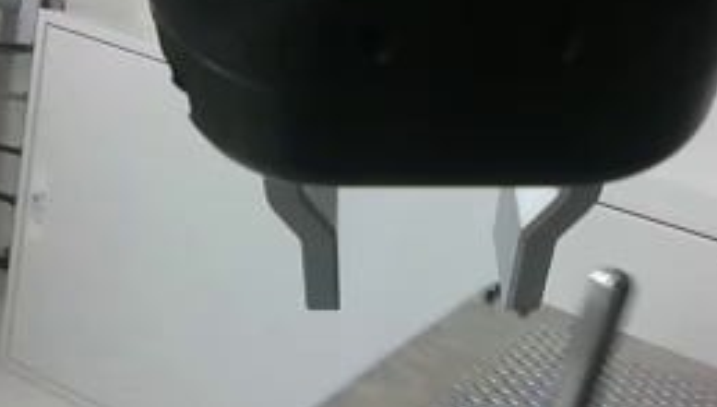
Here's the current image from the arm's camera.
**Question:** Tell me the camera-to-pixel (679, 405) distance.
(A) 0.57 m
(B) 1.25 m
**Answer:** A

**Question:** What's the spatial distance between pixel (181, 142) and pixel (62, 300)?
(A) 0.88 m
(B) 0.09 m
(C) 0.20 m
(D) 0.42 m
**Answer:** D

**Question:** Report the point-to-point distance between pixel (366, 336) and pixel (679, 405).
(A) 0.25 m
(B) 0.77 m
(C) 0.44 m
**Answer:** B

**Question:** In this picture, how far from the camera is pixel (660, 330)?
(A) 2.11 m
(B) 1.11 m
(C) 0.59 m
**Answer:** B

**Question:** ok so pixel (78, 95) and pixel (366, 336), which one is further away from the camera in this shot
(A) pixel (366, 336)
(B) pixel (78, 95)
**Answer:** B

